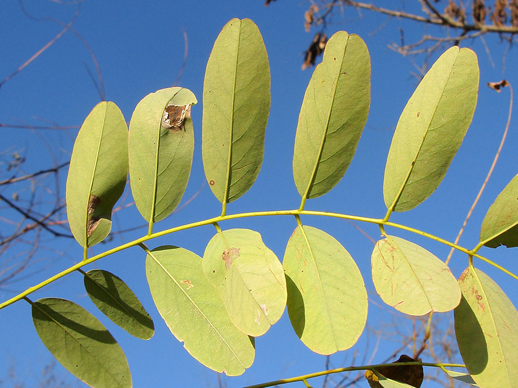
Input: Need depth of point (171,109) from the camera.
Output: ~145 millimeters.
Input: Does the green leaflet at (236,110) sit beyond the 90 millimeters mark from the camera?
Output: Yes.
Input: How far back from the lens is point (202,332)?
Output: ~134 millimeters.
